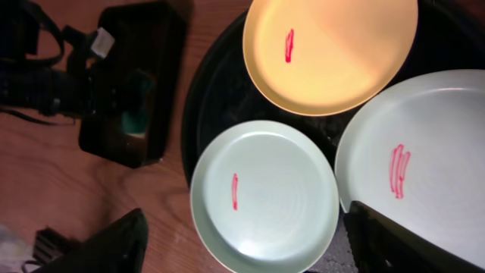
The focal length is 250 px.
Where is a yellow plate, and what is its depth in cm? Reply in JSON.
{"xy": [327, 46], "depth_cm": 28.2}
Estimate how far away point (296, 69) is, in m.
0.30
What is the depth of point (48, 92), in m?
0.30
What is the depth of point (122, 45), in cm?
47.3
